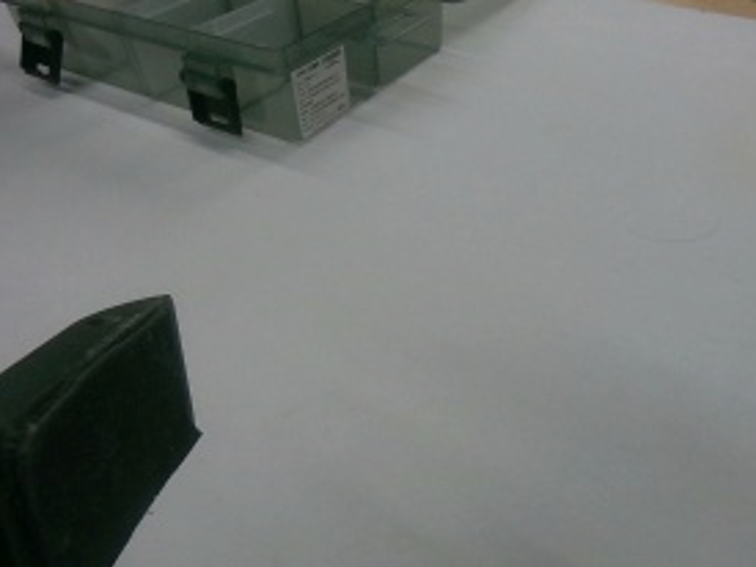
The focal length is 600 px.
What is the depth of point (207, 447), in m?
0.16
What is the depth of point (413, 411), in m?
0.17
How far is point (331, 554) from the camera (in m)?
0.14
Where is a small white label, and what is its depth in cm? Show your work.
Position in the image: (320, 78)
Endpoints: (317, 59), (327, 122)
Apparent size = √((327 − 317)² + (122 − 59)²) = 64 px
True size ≈ 2.7 cm
Depth = focal length × true size / apparent size = 600 × 2.7 / 64 = 25.3 cm
